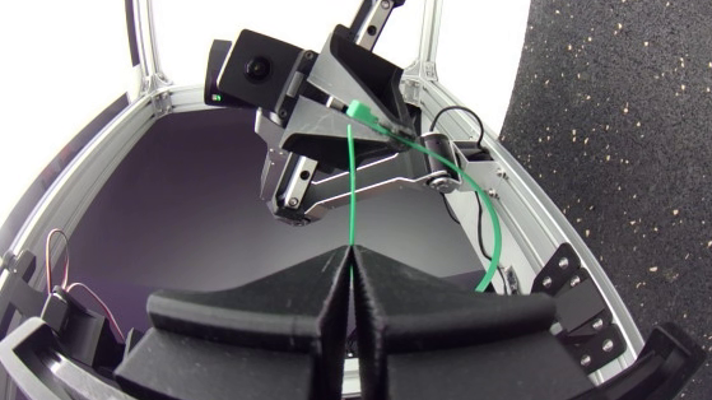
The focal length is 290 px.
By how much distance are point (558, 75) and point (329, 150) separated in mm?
325

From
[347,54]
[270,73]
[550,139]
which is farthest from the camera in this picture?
[550,139]

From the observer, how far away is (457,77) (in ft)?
1.87

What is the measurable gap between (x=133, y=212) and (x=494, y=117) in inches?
38.14

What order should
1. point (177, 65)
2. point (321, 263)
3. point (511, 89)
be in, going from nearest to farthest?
point (321, 263) < point (511, 89) < point (177, 65)

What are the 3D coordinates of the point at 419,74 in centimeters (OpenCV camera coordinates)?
(16.8, -32.6, 69.4)

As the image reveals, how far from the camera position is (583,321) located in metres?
0.20

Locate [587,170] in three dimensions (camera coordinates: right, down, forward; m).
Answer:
(0.270, -0.028, 0.257)

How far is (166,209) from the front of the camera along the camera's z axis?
0.71 m

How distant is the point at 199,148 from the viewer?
0.87 meters

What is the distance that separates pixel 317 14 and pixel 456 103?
1.315ft

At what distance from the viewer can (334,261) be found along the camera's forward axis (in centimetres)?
8.6

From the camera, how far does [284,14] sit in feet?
1.94

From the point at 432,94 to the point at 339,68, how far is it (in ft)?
1.89

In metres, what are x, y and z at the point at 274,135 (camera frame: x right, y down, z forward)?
(-0.073, -0.057, 0.247)

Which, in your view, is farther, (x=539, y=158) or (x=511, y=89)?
(x=511, y=89)

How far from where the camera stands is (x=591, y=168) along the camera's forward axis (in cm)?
25.1

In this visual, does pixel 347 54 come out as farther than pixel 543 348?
Yes

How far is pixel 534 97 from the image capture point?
0.34m

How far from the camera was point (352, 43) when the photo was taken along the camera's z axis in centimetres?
13.9

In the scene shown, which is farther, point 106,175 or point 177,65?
point 177,65

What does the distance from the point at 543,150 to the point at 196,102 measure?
0.79m

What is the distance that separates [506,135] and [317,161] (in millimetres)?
373
